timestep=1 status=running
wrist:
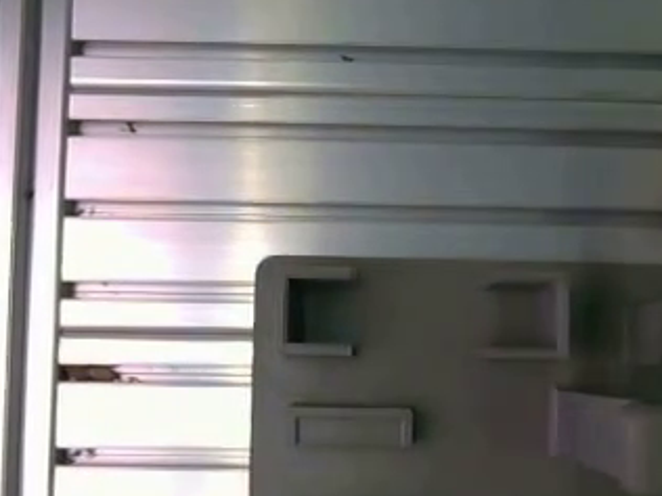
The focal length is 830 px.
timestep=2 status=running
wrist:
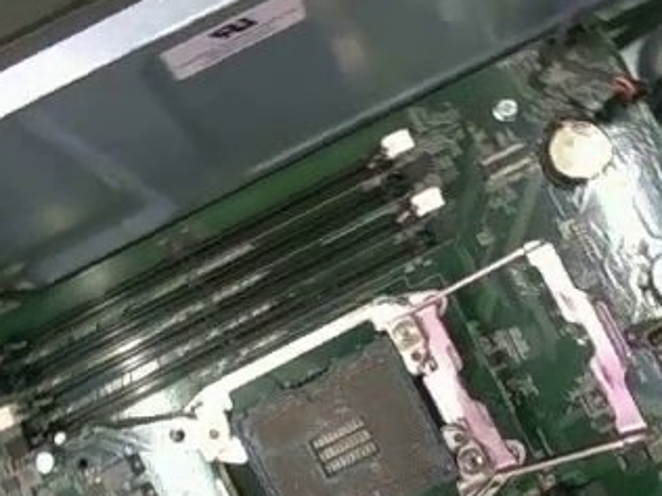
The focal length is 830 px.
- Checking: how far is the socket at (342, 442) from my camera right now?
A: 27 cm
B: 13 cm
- A
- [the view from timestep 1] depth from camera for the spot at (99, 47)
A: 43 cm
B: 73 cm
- A
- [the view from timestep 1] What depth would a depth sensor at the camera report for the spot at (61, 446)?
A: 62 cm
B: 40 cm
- B
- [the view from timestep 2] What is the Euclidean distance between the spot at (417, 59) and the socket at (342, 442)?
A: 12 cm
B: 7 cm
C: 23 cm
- A
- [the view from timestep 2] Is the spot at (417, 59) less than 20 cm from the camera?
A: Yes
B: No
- B
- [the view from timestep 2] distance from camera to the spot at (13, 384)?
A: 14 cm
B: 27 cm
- B
